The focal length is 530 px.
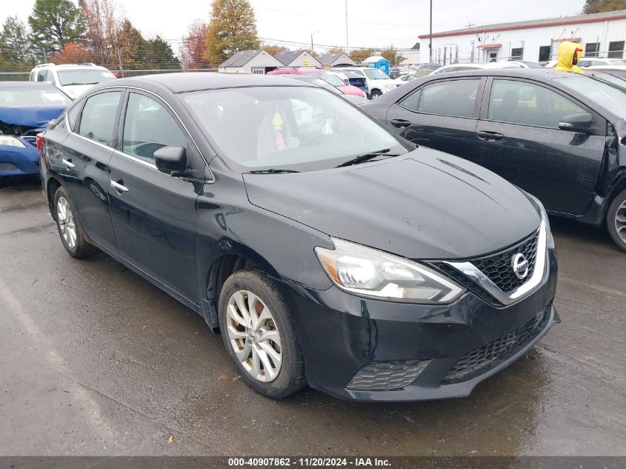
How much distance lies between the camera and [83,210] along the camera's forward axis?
430 centimetres

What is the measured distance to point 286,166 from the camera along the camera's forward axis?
10.0ft

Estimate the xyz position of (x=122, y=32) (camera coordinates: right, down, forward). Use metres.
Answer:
(-19.21, -20.33, 53.19)

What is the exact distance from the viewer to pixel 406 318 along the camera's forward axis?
7.34 ft

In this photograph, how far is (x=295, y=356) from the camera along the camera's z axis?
2514 mm

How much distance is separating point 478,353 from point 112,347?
89.5 inches

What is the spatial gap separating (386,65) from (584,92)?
38.7 metres

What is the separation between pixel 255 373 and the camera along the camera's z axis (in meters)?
2.80

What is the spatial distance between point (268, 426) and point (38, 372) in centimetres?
153

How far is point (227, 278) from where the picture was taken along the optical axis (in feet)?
9.49

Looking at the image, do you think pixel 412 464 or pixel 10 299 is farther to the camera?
pixel 10 299

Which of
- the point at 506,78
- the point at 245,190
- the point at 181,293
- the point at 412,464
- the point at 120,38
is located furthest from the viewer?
the point at 120,38

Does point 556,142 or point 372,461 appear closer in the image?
point 372,461

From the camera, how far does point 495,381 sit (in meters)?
2.88

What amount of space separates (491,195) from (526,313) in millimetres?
718

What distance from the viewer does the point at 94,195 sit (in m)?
4.02

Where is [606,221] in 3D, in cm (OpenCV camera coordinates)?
(265, -12, 477)

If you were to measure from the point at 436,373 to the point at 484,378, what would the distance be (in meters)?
0.26

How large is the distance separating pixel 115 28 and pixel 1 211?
5218 centimetres

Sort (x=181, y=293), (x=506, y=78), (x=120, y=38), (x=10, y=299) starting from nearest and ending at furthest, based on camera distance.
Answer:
(x=181, y=293), (x=10, y=299), (x=506, y=78), (x=120, y=38)

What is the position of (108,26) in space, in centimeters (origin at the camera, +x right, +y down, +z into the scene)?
(-2023, -2060, 5216)

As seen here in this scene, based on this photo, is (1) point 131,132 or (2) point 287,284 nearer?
(2) point 287,284

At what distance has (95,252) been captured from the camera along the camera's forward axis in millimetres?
4816
